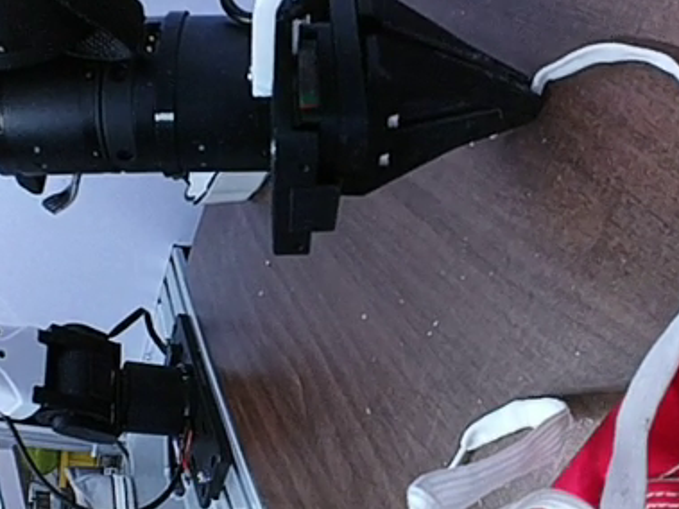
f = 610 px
Q1. what is distance of pixel x=618, y=316 to the camera
Answer in centimeters.
A1. Approximately 17.9cm

Q2. Guess how far pixel x=165, y=228 is from the lens. Answer in centimeters.
A2. Approximately 67.6cm

Q3. So how far away from us is pixel x=581, y=499 in this picture? Answer in centimeters.
A3. Approximately 12.2cm

Q4. How far does pixel x=672, y=483 lie from the point of view of this shot? Answer in centimeters.
A4. Approximately 10.2cm

Q5. Give the depth of pixel x=171, y=294 relative to the camera. Answer in centimeters.
A5. Approximately 67.0cm

Q6. Give me the range from the camera to pixel x=233, y=438. Answer in centimeters.
A6. Approximately 44.5cm

Q7. Give me the depth of pixel x=38, y=203. Answer in centimeters.
A7. Approximately 61.4cm

